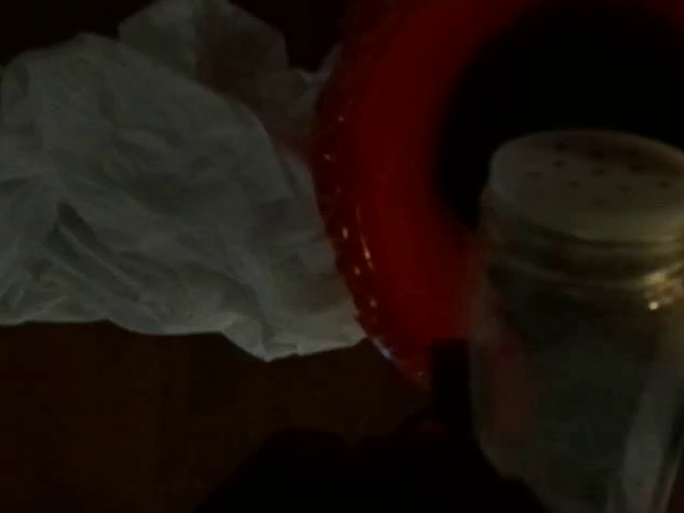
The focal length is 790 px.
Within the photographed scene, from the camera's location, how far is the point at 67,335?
0.965 ft

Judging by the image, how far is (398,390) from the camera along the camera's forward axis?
288 mm

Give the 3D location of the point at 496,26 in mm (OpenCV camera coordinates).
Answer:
(42, -62, 213)

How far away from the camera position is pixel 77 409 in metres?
0.309

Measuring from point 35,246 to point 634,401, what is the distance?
0.206 m

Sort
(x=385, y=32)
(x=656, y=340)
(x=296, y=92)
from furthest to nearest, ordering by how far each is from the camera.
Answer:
(x=296, y=92)
(x=385, y=32)
(x=656, y=340)

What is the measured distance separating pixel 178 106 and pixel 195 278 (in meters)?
0.057

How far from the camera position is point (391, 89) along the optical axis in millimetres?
196

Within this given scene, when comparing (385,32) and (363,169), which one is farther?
(363,169)

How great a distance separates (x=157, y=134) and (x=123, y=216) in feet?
0.099

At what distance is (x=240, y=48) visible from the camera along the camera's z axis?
0.235 meters

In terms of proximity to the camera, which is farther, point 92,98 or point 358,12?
point 92,98

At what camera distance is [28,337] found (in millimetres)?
297

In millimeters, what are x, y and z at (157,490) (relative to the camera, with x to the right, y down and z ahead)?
(-74, 95, 324)

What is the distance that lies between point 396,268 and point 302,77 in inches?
2.50

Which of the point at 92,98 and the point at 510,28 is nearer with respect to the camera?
the point at 510,28

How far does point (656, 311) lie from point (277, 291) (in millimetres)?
151

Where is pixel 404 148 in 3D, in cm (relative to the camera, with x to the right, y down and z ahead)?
(1.8, -3.0, 21.9)

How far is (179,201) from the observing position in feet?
0.831

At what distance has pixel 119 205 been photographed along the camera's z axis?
0.257 m

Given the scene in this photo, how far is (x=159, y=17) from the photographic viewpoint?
0.760 feet

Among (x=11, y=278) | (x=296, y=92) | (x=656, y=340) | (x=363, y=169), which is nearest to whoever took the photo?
(x=656, y=340)

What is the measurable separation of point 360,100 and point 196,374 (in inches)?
5.68
